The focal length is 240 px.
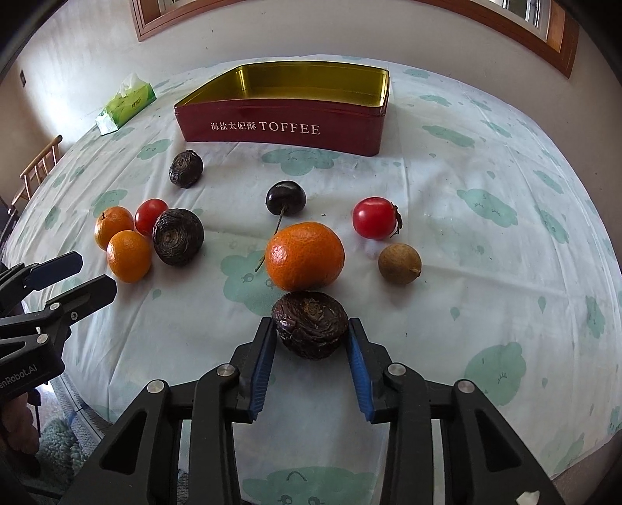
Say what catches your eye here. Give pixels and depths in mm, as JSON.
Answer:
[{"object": "wrinkled fruit", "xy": [309, 331], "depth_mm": 106}, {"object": "small brown fruit", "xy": [399, 262], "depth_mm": 127}, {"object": "cherry", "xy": [285, 197], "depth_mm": 156}, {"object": "table", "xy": [447, 310], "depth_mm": 129}, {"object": "large orange", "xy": [306, 256], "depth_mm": 111}]

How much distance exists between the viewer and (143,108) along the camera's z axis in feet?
1.185

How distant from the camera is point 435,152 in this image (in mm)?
210

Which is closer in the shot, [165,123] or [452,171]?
[452,171]

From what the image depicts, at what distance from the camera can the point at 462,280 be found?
0.139 m

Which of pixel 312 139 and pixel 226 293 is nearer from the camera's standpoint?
pixel 226 293

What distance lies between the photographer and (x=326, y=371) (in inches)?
4.59

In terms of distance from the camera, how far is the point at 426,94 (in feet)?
1.015

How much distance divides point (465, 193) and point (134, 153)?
1.359 ft

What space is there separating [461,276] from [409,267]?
51 mm

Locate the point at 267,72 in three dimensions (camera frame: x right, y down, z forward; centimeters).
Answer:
(-6.6, -29.7, 27.8)

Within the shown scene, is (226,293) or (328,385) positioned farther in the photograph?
(226,293)

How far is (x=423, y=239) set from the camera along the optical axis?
15.6 cm

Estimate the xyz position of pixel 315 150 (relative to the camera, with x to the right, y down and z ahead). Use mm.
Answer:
(5, -107, 208)

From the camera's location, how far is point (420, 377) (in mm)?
70

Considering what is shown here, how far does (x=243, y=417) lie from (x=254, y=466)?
0.061 m

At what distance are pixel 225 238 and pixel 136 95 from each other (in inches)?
20.31

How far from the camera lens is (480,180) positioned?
7.48 inches
